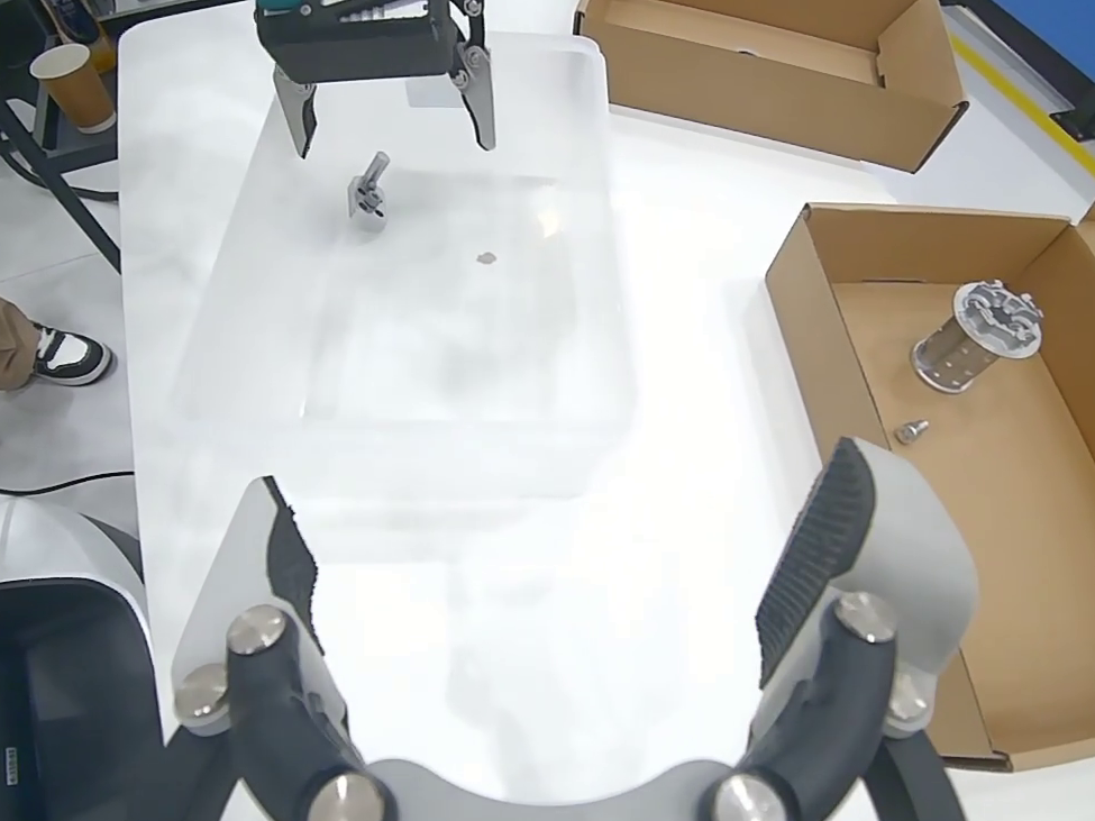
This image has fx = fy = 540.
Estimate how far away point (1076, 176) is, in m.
1.390
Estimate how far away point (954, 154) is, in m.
1.381
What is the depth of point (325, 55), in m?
0.194
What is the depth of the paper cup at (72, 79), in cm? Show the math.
True size ≈ 13.2 cm
Endpoints: (51, 48), (107, 130)
Size in pixels = √((107 − 51)² + (130 − 48)²) = 99 px
Distance = focal length × true size / size in pixels = 540 × 13.2 / 99 = 72.0 cm
